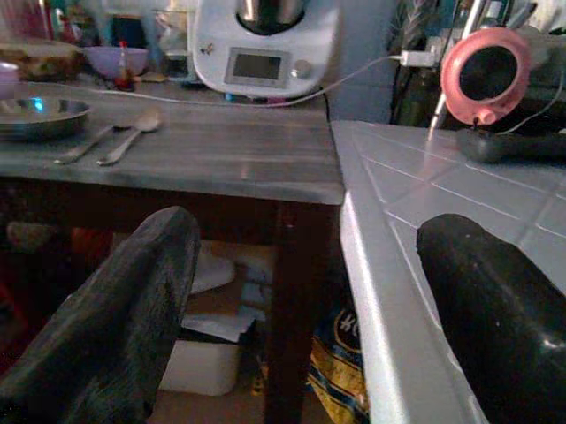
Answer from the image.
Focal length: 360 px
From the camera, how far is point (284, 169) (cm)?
42.0 centimetres.

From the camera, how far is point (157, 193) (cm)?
40.0 centimetres.

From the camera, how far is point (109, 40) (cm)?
92.2 centimetres.

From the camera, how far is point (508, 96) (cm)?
57.3 centimetres.

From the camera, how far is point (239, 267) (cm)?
90.5 centimetres.

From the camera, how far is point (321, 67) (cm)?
69.8 centimetres.

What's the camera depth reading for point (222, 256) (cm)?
89.6 centimetres.

